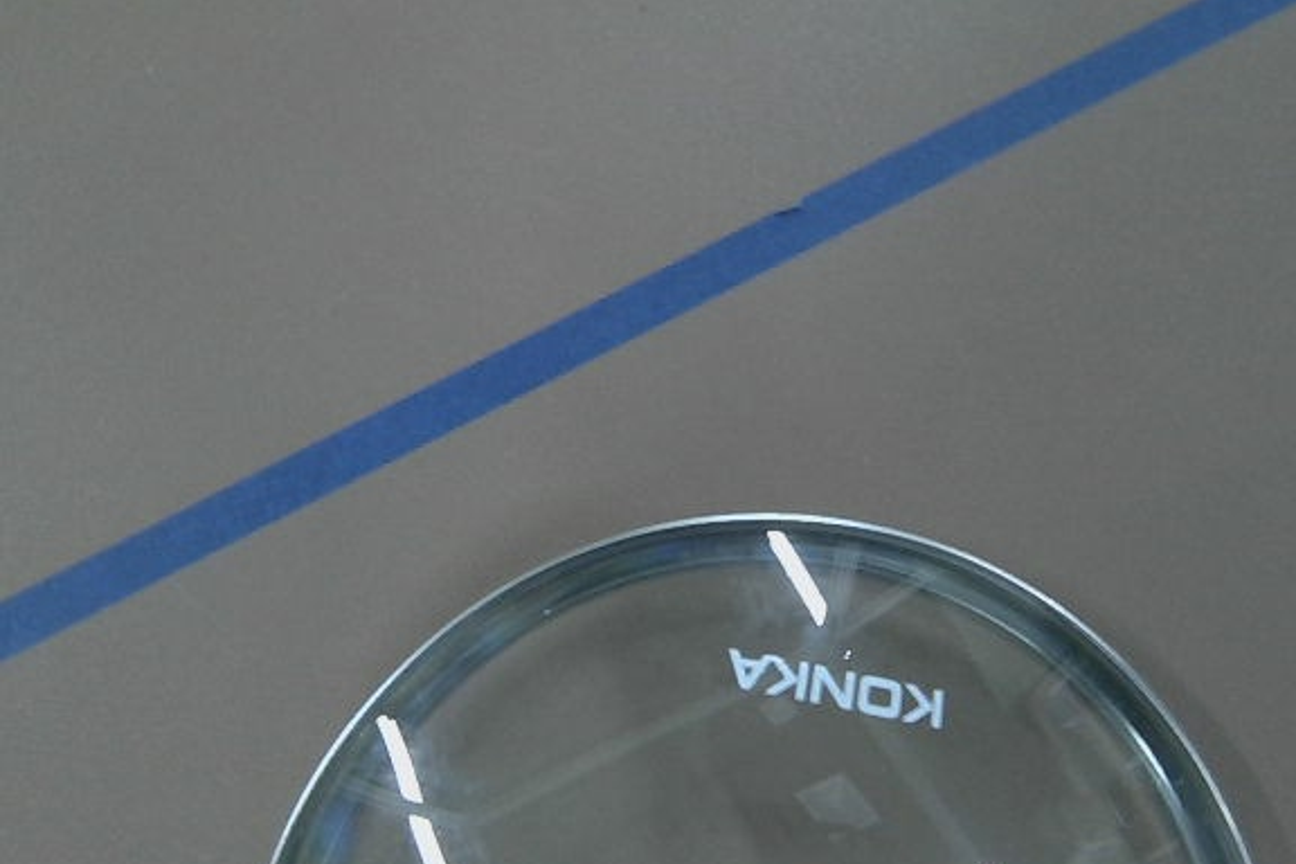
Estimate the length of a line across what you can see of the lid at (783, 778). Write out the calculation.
True size ≈ 16.3 cm
Edges: (316, 778), (1207, 778)
Size in pixels = 1207 - 316 = 891 px
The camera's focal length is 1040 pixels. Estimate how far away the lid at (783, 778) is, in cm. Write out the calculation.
Distance = focal length · true size / size in pixels = 1040 · 16.3 / 891 = 19.0 cm
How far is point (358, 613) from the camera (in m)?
0.20
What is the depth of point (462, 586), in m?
0.20
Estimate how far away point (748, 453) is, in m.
0.20
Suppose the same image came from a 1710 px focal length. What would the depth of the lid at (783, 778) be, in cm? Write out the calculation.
Distance = focal length · true size / size in pixels = 1710 · 16.3 / 891 = 31.3 cm
